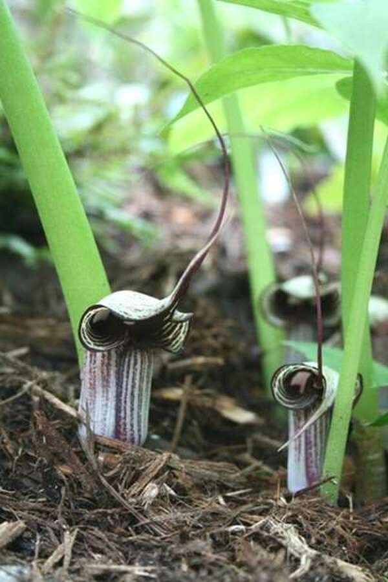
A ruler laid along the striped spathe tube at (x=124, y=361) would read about 84 mm.
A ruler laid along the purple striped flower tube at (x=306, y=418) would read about 74 mm.
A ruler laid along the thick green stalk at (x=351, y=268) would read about 250 mm.
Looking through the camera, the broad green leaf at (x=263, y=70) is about 649 mm away.
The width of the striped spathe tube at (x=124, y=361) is 44 mm.
